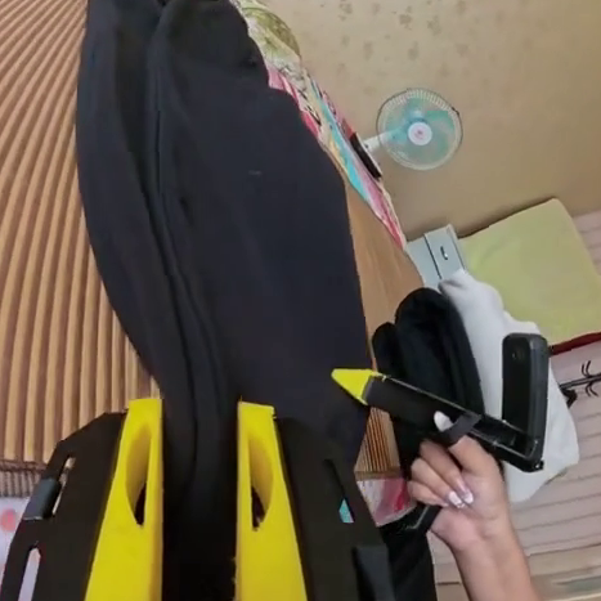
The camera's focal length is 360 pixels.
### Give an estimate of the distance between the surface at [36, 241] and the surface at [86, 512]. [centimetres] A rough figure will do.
around 16 centimetres

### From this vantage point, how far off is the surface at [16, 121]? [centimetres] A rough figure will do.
around 19 centimetres

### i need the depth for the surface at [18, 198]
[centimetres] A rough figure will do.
around 17 centimetres

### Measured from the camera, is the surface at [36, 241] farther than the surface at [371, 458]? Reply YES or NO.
NO

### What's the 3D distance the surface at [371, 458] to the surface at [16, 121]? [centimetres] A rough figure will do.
around 54 centimetres

